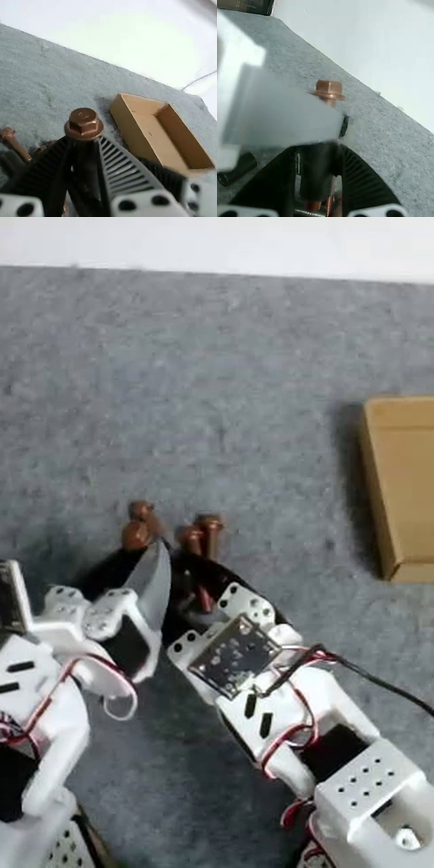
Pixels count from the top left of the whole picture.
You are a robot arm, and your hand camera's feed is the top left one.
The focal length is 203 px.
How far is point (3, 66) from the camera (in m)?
0.316
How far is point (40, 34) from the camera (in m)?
0.437
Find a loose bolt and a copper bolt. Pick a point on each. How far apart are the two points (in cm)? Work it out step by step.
Loose bolt: at (13, 141), depth ≈ 23.6 cm
Copper bolt: at (84, 123), depth ≈ 11.2 cm
Difference in the image plane ≈ 8.8 cm
Depth difference = 23.6 − 11.2 = 12.4 cm
Total distance = √(difference in the image plane² + depth difference²) = √(8.8² + 12.4²) = 15.2 cm
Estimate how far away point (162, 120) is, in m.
0.469
